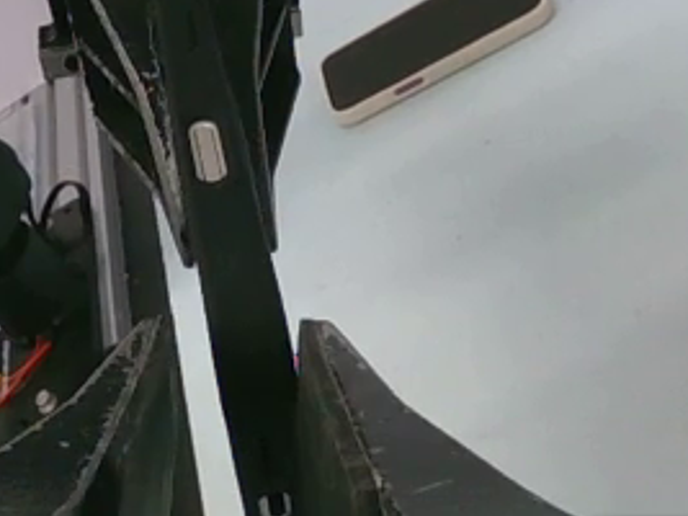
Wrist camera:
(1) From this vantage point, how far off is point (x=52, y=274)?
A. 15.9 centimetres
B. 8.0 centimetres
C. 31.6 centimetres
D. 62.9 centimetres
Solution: D
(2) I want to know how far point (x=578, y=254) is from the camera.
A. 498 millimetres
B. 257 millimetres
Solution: A
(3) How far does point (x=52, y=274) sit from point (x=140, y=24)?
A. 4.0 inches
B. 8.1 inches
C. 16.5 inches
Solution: C
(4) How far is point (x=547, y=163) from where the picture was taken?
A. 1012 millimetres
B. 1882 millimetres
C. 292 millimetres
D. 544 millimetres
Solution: D
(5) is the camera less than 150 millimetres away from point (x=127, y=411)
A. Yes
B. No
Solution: A
